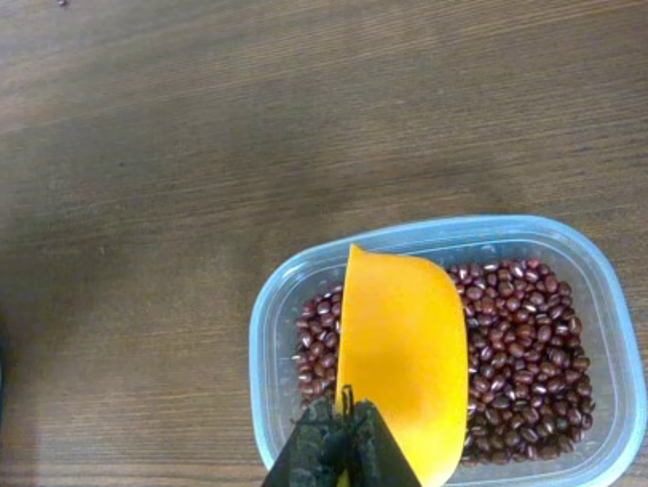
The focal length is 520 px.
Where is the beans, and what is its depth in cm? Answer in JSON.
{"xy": [529, 366], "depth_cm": 23.8}
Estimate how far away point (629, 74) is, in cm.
30.9
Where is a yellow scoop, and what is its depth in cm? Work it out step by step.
Location: (401, 355)
Edges: (337, 365), (468, 373)
Apparent span = sqrt((468 - 337)^2 + (373 - 365)^2) = 131 px
Actual span ≈ 3.2 cm
Distance = focal length * actual span / apparent span = 520 * 3.2 / 131 = 12.7 cm
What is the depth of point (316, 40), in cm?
36.0
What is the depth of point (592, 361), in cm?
22.7
